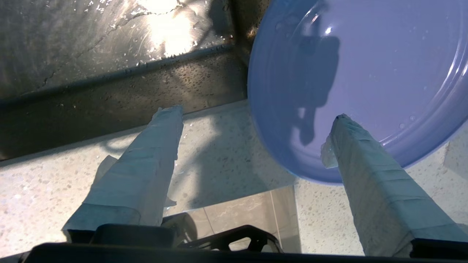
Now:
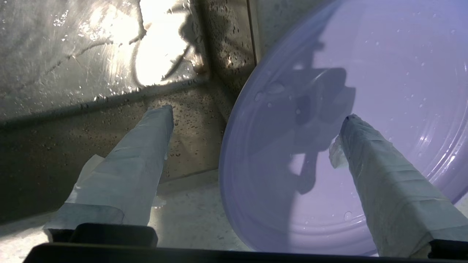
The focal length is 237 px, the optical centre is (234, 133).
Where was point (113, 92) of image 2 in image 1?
[152, 58]
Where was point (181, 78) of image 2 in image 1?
[210, 44]
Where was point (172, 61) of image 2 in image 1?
[202, 29]
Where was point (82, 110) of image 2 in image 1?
[126, 75]
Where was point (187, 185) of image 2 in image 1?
[220, 110]
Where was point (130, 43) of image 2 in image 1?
[168, 12]
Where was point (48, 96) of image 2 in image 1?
[99, 63]
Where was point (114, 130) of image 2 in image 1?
[153, 91]
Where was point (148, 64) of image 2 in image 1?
[181, 32]
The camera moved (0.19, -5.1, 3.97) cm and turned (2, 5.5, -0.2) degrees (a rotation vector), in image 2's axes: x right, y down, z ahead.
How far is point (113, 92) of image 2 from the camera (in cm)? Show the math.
Same point in image 1: (152, 58)
Lens distortion: small
With the camera's turn undone = (152, 58) rotated by (-2, -5.5, 0.2) degrees = (127, 64)
Shift in y = 64 - 92 = -28 px
Pixels from centre = 64 - 133 = -69 px
Depth = (focal length * move down - pixels from centre * move ahead) / shift = (237 * (-5.1) - (-69) * 3.97) / (-28) = (-1208.7 - (-273.93)) / (-28) = -934.77 / (-28) = 33.4 cm
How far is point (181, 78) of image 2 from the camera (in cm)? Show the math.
Same point in image 1: (210, 44)
Lens distortion: small
With the camera's turn undone = (210, 44) rotated by (-2, -5.5, 0.2) degrees = (187, 52)
Shift in y = 52 - 78 = -26 px
Pixels from centre = 52 - 133 = -81 px
Depth = (focal length * move down - pixels from centre * move ahead) / shift = (237 * (-5.1) - (-81) * 3.97) / (-26) = (-1208.7 - (-321.57)) / (-26) = -887.13 / (-26) = 34.1 cm
